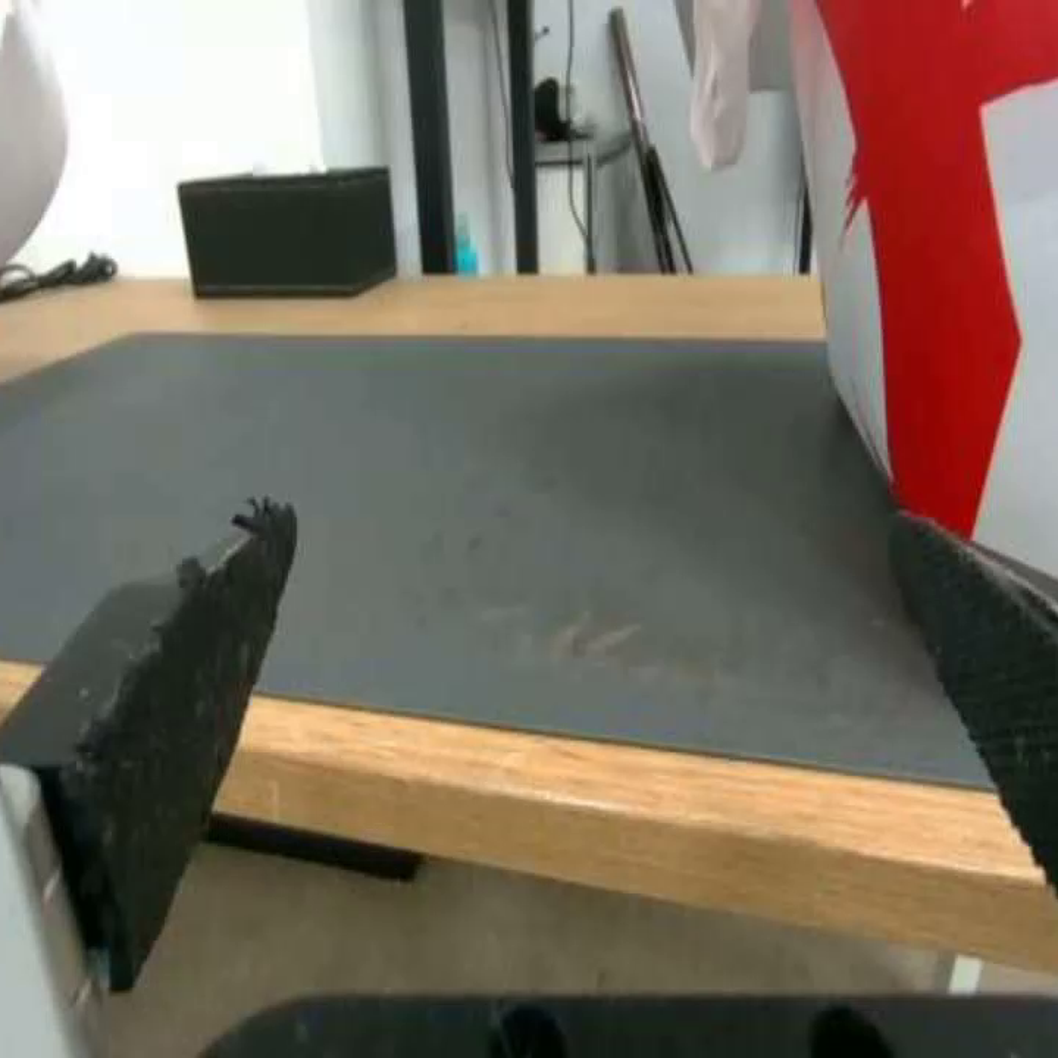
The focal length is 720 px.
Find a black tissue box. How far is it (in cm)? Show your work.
Pixel: (268, 237)
Endpoints: (187, 242), (392, 229)
Apparent span = sqrt((392 - 187)^2 + (242 - 229)^2) = 205 px
True span ≈ 22.5 cm
Depth = focal length * true span / apparent span = 720 * 22.5 / 205 = 79.0 cm
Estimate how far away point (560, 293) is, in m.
0.73
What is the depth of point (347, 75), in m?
0.91
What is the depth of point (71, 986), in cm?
6.6
